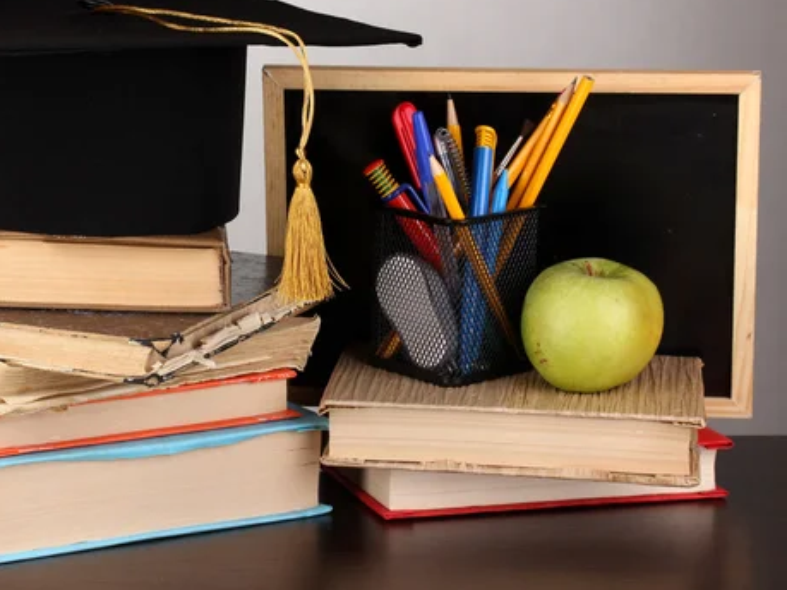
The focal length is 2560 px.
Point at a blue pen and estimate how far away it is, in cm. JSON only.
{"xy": [486, 246], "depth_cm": 128.0}
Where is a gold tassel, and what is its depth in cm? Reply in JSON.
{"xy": [302, 204], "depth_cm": 127.5}
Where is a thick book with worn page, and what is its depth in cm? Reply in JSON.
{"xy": [57, 487], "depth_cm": 120.9}
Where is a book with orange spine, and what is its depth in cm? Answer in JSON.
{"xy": [60, 421], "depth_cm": 121.3}
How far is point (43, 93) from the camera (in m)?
1.238
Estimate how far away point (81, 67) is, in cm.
123.3
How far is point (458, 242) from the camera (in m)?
1.271
